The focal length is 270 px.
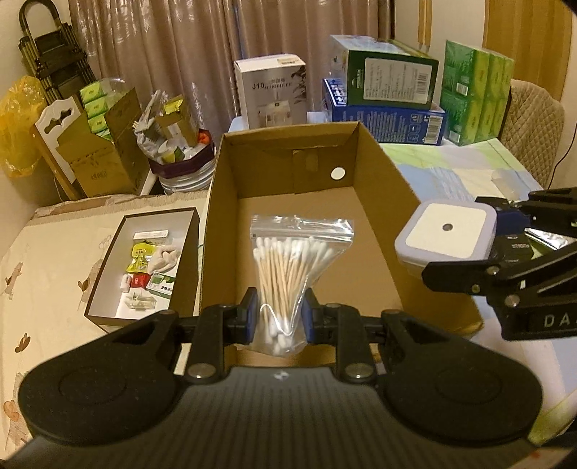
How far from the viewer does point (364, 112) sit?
518 mm

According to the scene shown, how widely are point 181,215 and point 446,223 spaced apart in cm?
69.0

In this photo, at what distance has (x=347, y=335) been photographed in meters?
0.080

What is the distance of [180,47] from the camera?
119.8 centimetres

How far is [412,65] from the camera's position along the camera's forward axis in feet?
1.400

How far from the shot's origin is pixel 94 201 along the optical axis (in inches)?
37.80

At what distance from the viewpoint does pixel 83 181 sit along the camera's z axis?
0.922m

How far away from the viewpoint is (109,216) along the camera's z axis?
901 mm

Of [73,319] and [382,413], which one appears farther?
[73,319]

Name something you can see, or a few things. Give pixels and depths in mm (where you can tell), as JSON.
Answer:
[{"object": "night light", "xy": [445, 234], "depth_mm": 149}, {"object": "open brown cardboard box", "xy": [223, 217]}, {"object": "white humidifier box", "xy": [273, 94], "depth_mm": 502}, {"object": "shallow white-lined box", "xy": [108, 259], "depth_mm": 616}]

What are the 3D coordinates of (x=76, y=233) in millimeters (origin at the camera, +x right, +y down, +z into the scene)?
(-824, 23, 856)

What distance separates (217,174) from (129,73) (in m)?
1.562

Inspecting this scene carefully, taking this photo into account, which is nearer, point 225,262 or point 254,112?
point 225,262

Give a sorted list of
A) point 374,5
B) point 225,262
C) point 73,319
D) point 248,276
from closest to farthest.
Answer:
point 225,262, point 248,276, point 73,319, point 374,5

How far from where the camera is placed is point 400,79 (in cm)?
45.5

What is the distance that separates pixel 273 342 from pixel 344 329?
6.1 centimetres

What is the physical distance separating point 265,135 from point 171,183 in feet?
2.708

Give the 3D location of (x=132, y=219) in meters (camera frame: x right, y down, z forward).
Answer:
(-0.450, -0.025, 0.731)
